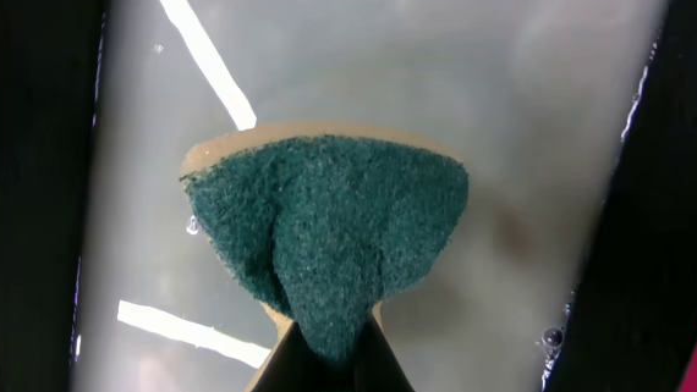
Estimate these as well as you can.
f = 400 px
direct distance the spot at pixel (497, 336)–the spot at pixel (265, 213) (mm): 101
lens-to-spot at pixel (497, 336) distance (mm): 139
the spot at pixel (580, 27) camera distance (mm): 122
